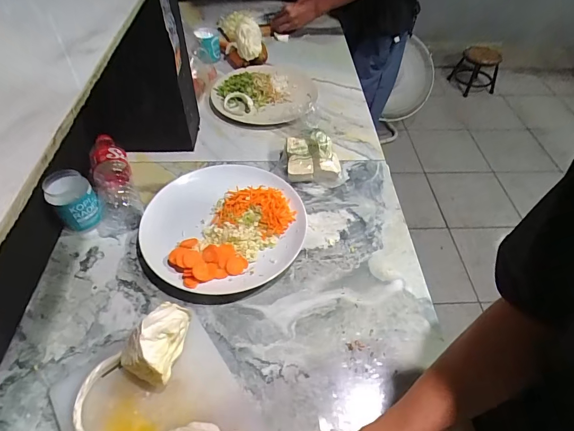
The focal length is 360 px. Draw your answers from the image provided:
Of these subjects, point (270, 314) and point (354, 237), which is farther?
point (354, 237)

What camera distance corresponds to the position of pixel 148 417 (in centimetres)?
42.7

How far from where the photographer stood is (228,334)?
0.505 m

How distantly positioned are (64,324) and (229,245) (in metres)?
0.251

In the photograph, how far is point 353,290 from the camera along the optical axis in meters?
0.553

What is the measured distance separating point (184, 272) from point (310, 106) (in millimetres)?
449

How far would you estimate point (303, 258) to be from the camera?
58.6 centimetres

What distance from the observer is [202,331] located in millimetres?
503

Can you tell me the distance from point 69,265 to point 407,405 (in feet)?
1.683

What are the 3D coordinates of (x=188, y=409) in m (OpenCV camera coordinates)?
(-0.118, 0.232, 0.434)

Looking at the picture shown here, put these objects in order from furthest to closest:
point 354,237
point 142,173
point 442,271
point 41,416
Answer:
point 442,271 > point 142,173 > point 354,237 > point 41,416

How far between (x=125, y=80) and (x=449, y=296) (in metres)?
1.374

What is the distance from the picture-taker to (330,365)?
482mm

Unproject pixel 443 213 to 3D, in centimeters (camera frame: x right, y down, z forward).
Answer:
(73.6, -1.1, 170.1)

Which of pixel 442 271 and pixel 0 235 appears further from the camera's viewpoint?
pixel 442 271

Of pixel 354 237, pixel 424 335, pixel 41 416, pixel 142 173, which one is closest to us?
pixel 41 416

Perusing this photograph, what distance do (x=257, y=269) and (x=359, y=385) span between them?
8.36 inches

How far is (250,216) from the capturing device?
2.025 feet

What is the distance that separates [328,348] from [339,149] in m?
0.413

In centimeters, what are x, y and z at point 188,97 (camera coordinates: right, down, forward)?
(-19.8, -23.7, 72.9)

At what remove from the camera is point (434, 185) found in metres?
1.761

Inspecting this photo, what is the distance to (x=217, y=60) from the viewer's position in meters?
0.930

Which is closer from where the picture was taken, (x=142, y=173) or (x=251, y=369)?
(x=251, y=369)
